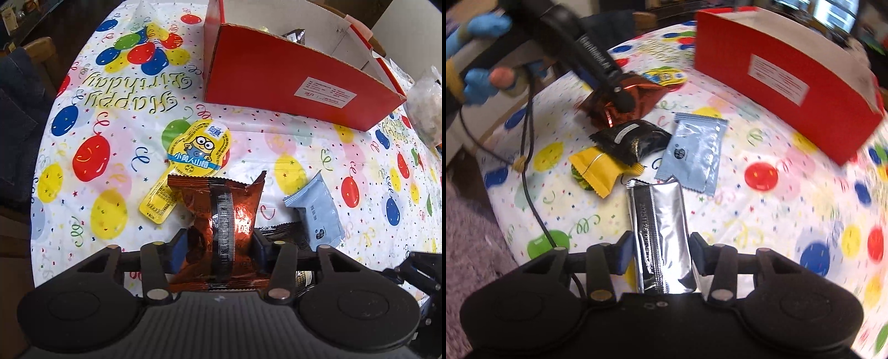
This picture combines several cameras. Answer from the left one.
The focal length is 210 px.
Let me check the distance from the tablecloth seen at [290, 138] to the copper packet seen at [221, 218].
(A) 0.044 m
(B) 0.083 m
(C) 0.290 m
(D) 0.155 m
D
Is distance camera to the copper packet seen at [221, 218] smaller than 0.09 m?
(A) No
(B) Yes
A
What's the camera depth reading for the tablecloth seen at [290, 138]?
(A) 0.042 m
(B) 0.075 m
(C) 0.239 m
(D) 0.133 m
C
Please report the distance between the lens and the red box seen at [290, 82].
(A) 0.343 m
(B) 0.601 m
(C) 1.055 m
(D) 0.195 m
D
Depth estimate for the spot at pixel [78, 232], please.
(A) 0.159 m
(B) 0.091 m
A
